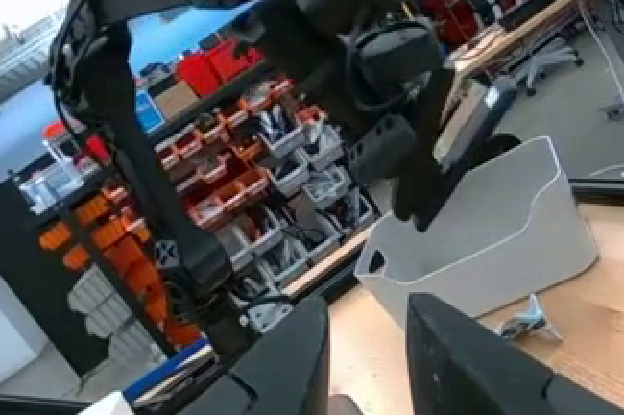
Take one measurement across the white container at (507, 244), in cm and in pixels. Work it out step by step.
Physical size ≈ 18.6 cm
Edge pixels: (366, 287), (572, 199)
Size in pixels = √((572 - 366)² + (287 - 199)²) = 224 px
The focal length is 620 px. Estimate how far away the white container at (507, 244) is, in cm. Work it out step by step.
Distance = focal length · physical size / size in pixels = 620 · 18.6 / 224 = 51.5 cm
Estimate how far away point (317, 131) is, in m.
2.46
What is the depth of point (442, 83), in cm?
50.9
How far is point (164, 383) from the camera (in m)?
0.81
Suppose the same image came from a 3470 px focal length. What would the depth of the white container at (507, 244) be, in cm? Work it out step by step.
Distance = focal length · physical size / size in pixels = 3470 · 18.6 / 224 = 288.1 cm
